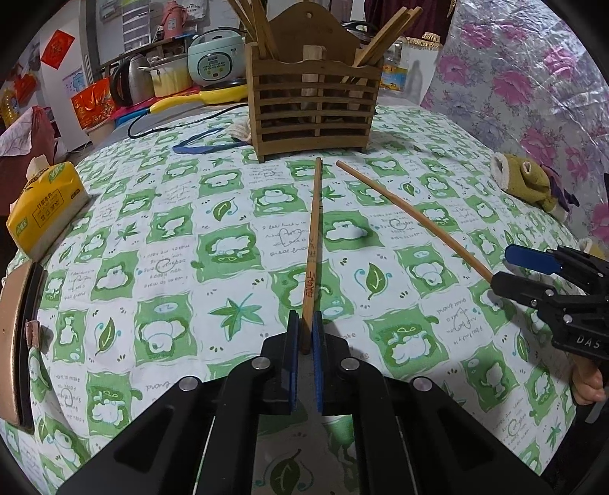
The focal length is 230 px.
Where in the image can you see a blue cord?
(204, 149)

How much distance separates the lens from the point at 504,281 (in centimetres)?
12.2

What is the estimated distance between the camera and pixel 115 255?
14.9 cm

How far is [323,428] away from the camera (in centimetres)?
9.3

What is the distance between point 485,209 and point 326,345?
265 mm

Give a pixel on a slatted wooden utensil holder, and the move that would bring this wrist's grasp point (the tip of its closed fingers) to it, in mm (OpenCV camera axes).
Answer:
(314, 109), offset (10, -198, 86)

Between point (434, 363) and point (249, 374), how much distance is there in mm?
107

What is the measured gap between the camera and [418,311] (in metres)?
0.138

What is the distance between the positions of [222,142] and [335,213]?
0.197 meters

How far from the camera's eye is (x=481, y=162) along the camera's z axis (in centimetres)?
32.2

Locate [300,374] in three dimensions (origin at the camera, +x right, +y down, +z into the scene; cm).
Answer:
(-0.3, 5.9, 11.0)

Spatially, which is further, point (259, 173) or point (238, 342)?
point (259, 173)

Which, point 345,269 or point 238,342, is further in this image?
point 345,269

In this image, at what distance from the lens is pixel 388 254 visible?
16.7cm

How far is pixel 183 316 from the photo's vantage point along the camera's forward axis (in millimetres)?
125

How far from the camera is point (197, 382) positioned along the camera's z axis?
0.212ft

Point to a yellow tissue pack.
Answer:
(44, 208)

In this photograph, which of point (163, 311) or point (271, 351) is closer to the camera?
point (271, 351)

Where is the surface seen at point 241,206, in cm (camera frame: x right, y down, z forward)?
(-5.4, -4.4, 18.9)

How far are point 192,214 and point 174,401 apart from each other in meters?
0.162

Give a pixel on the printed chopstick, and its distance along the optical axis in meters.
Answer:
[313,244], 0.164 meters
